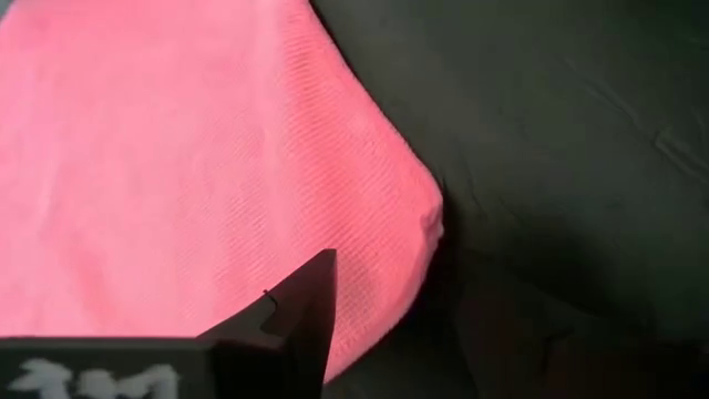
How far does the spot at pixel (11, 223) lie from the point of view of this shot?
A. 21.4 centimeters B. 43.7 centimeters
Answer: A. 21.4 centimeters
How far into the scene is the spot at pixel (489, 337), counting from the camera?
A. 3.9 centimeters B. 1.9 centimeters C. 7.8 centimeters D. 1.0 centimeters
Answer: C. 7.8 centimeters
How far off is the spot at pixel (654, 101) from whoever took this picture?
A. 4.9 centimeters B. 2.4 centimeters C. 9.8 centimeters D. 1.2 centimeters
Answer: C. 9.8 centimeters
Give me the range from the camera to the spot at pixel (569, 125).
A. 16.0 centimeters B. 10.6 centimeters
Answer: B. 10.6 centimeters
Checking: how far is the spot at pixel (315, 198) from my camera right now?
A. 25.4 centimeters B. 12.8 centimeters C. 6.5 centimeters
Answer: B. 12.8 centimeters
